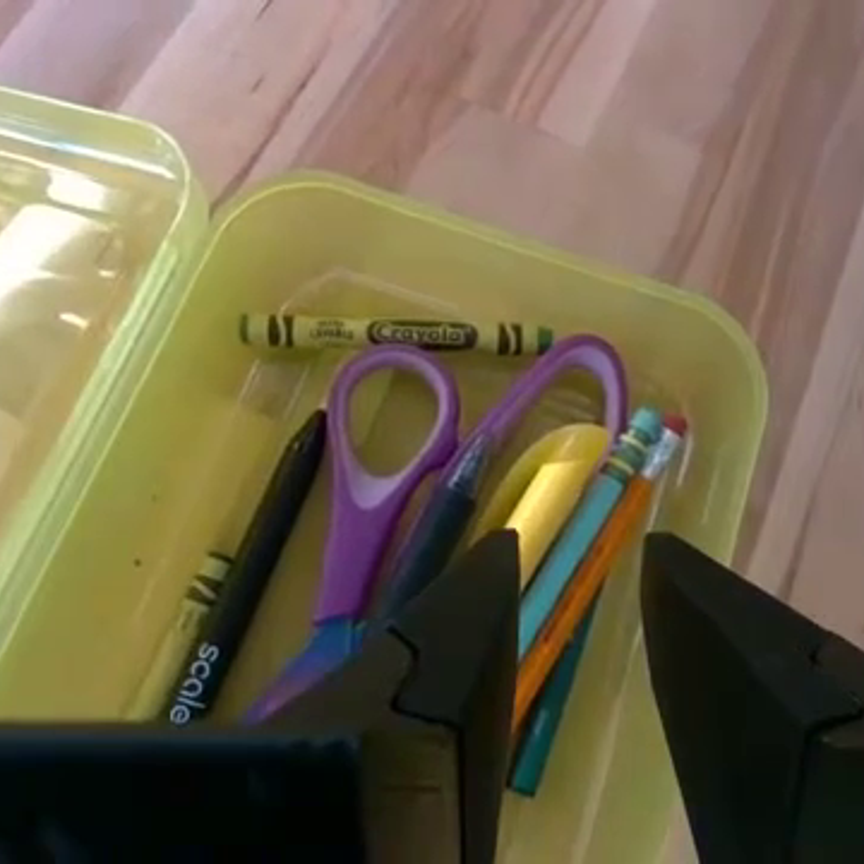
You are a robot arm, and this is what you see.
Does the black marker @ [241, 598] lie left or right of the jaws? left
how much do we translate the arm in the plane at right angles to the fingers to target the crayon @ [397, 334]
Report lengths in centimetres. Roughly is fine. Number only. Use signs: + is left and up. (4, 1)
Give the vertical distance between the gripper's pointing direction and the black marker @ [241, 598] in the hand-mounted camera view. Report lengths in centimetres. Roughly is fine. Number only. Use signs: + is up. -4
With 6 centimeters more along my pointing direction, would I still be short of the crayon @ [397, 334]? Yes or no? yes
